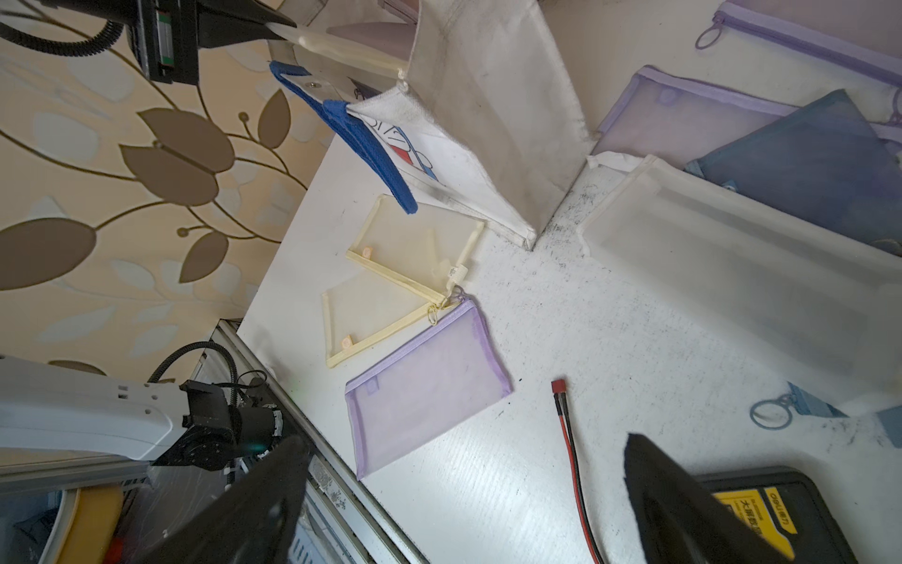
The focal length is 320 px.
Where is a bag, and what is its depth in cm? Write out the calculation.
Position in the image: (439, 379)
Opposite edges: (393, 353), (441, 433)
Span in the image = √((441 - 393)² + (433 - 353)²) = 93 px
Real span ≈ 11.5 cm
Depth = focal length · real span / span in the image = 320 · 11.5 / 93 = 39.6 cm
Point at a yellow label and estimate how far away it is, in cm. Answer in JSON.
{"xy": [772, 492], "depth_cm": 21.4}
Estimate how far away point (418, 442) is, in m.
0.380
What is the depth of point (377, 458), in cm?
40.1
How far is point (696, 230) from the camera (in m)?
0.300
